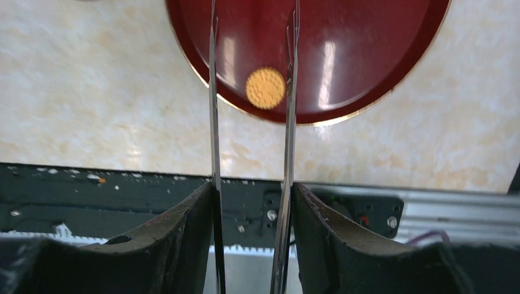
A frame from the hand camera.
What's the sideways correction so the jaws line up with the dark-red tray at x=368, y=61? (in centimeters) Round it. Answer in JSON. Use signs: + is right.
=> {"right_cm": 13}
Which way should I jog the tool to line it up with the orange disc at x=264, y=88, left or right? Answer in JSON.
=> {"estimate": "right"}
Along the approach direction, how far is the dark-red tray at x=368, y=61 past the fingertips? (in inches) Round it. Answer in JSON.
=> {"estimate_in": 8}
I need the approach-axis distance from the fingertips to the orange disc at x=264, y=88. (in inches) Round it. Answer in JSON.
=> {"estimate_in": 7}
